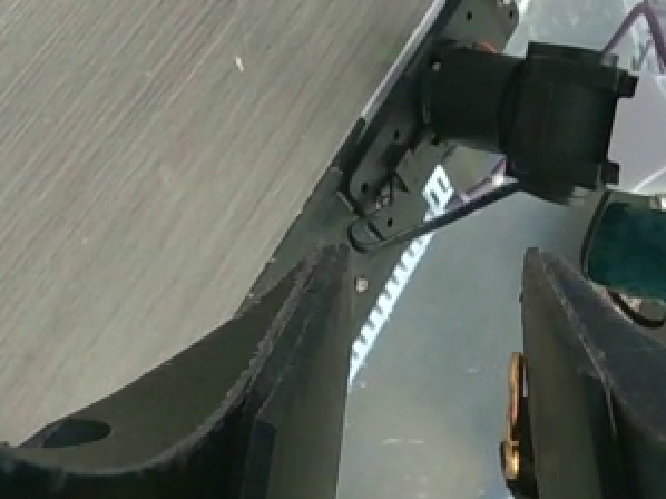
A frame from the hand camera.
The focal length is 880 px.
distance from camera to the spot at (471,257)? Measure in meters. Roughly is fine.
Close to 0.66 m.
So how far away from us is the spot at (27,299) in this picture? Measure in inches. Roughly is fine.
About 15 in from the camera.
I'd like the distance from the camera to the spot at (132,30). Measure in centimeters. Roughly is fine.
About 38 cm.
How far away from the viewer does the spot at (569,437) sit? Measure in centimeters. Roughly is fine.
Maybe 9 cm.
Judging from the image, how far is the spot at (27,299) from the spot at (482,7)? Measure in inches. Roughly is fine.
Estimated: 14 in.
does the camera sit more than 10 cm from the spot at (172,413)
No
